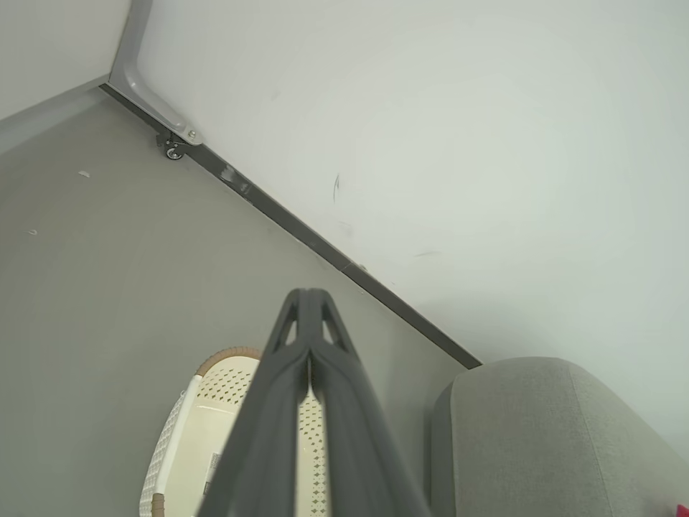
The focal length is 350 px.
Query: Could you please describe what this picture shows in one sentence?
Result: A dark gripper reaches over a grey floor towards a cream perforated basket, with a grey upholstered piece of furniture to the right and a white wall with a dark grey skirting strip behind.
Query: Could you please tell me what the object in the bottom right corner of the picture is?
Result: A grey upholstered seat
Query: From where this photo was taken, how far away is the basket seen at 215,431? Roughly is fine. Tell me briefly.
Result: Roughly 51 cm.
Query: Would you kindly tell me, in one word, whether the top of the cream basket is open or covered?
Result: Open
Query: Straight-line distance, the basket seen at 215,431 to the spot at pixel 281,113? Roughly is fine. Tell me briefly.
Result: Looks like 63 cm.
